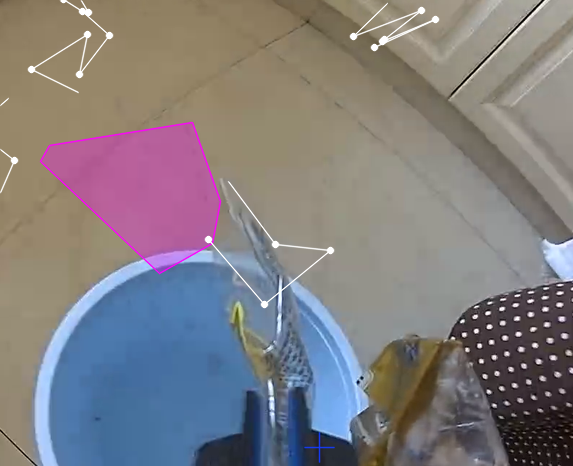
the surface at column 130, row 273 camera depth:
27 centimeters
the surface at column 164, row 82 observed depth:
67 centimeters
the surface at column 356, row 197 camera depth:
71 centimeters
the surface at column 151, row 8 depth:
73 centimeters
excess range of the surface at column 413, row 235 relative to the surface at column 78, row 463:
48 centimeters
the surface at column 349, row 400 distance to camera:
32 centimeters
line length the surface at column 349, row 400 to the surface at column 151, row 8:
75 centimeters
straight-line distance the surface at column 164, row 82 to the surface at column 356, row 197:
35 centimeters
